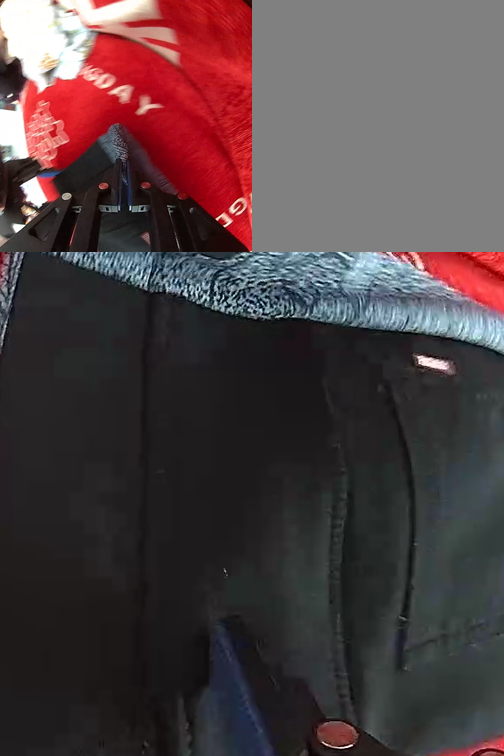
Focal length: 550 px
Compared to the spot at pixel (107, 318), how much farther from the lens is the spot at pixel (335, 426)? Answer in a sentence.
Relative to the camera, the spot at pixel (335, 426) is deeper than the spot at pixel (107, 318) by 0.020 metres.

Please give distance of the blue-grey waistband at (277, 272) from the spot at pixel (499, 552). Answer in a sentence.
The distance separating the blue-grey waistband at (277, 272) and the spot at pixel (499, 552) is roughly 0.116 metres.

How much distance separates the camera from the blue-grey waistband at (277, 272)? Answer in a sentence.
From the lens, the blue-grey waistband at (277, 272) is about 0.162 metres away.

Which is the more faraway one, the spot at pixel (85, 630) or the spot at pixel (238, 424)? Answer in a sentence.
Of the spot at pixel (85, 630) and the spot at pixel (238, 424), the one sitting further away is the spot at pixel (238, 424).

